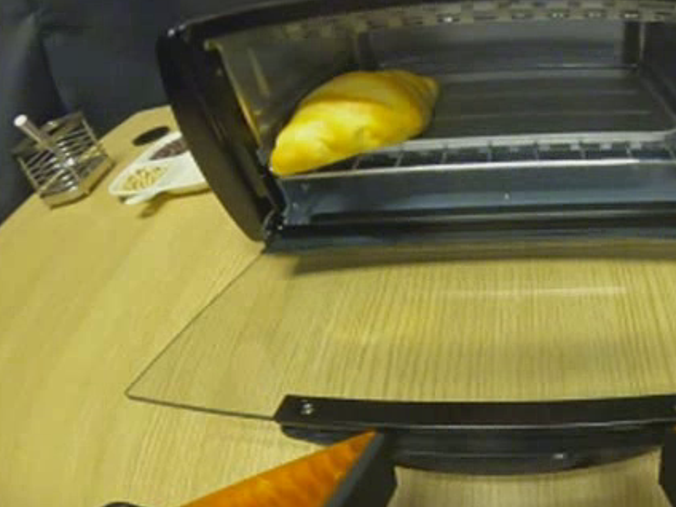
the spot at column 381, row 329 or the spot at column 400, row 424 in front ... The spot at column 400, row 424.
camera range to the spot at column 555, row 136 ... 27.4cm.
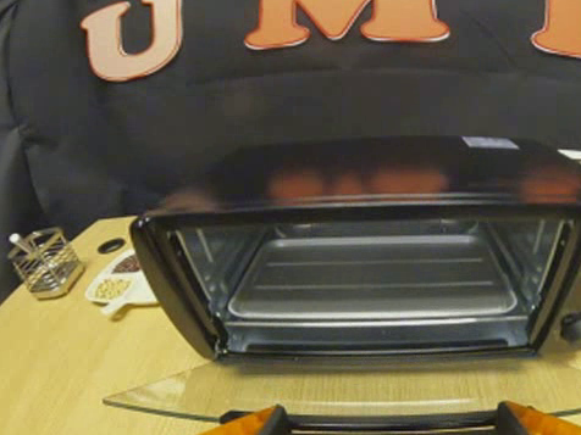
the spot at column 281, row 338 or the spot at column 361, row 199 in front ... The spot at column 361, row 199.
camera range to the spot at column 143, row 306 ... 50.7cm.
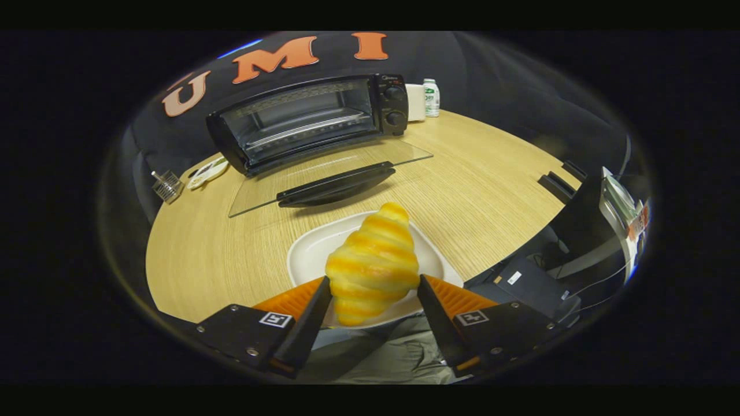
the spot at column 231, row 238 or the spot at column 273, row 198 in front ... The spot at column 231, row 238.
camera range to the spot at column 378, row 141 ... 37.3cm.
